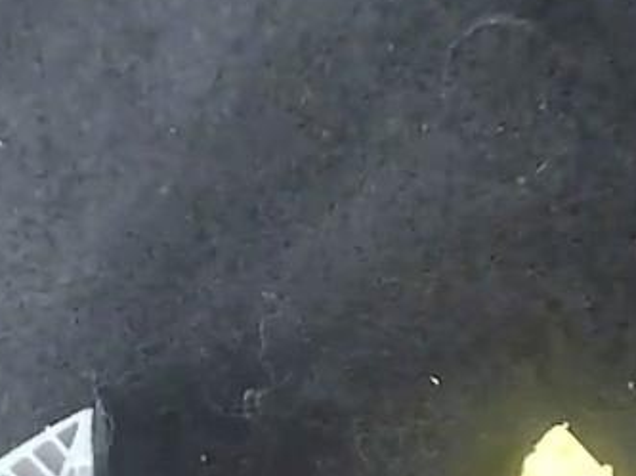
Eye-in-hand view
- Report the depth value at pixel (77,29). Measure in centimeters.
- That's 11.3 centimeters.
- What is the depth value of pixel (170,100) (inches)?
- Estimated at 4.6 inches.
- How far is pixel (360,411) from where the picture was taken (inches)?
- The depth is 5.0 inches.
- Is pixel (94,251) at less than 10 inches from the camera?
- yes
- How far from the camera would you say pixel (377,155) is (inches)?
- Approximately 4.8 inches.
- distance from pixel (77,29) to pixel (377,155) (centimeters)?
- roughly 4.3 centimeters
